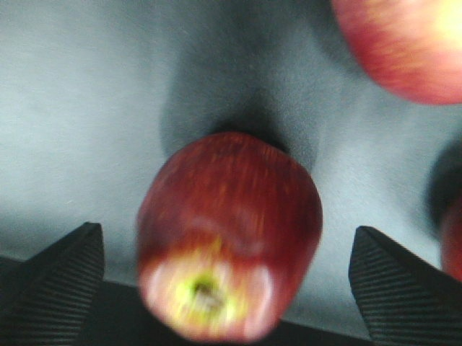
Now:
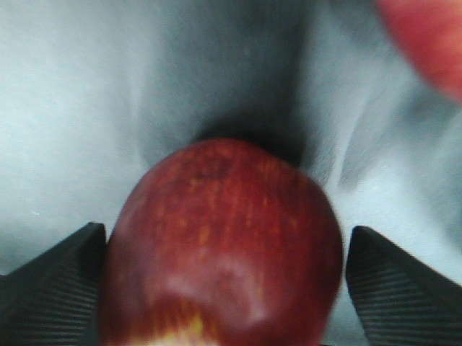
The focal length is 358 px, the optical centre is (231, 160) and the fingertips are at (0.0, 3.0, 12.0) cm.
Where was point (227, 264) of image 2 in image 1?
[238, 210]
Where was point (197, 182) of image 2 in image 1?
[217, 155]
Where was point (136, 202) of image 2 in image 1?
[169, 170]
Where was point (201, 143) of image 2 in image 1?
[217, 134]
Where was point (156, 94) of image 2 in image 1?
[179, 98]
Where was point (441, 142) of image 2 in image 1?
[398, 139]
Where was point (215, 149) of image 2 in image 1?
[229, 137]
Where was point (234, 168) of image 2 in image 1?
[244, 149]
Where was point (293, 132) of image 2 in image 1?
[286, 130]
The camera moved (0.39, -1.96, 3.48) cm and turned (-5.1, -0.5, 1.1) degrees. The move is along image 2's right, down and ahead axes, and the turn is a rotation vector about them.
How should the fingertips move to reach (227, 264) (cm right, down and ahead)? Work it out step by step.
Match in image 1: (238, 210)
Lens distortion: small
Without the rotation = (238, 210) rotated by (5.1, 0.5, -1.1) degrees = (242, 178)
Shift in y = 178 - 264 = -86 px
Pixels from centre = 178 - 160 = 18 px
Depth = (focal length × move down - pixels from centre × move ahead) / shift = (358 × (-1.96) - 18 × 3.48) / (-86) = (-701.68 - 62.64) / (-86) = -764.32 / (-86) = 8.9 cm
Right of the camera = (x - centre x) × depth / focal length = (227 - 231) × 8.9 / 358 = -0.1 cm
Down from the camera = (y - centre y) × depth / focal length = (264 - 160) × 8.9 / 358 = 2.6 cm
Offset = (right, down, depth) - fingertips = (-0.1, 2.6, 8.9) - (0.0, 3.0, 12.0) = (-0.1, -0.4, -3.1) cm
If I closed now, would that point be between the fingertips? maybe
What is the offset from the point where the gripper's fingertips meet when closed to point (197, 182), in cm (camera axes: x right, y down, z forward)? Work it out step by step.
Match in image 1: (217, 155)
Lens distortion: small
Without the rotation = (217, 155) rotated by (5.1, 0.5, -1.1) degrees = (220, 123)
Shift in y = 123 - 182 = -59 px
Pixels from centre = 123 - 160 = -37 px
Depth = (focal length × move down - pixels from centre × move ahead) / shift = (358 × (-1.96) - (-37) × 3.48) / (-59) = (-701.68 - (-128.76)) / (-59) = -572.92 / (-59) = 9.7 cm
Right of the camera = (x - centre x) × depth / focal length = (197 - 231) × 9.7 / 358 = -0.9 cm
Down from the camera = (y - centre y) × depth / focal length = (182 - 160) × 9.7 / 358 = 0.6 cm
Offset = (right, down, depth) - fingertips = (-0.9, 0.6, 9.7) - (0.0, 3.0, 12.0) = (-0.9, -2.4, -2.3) cm
If I closed now, would that point be between the fingertips? no
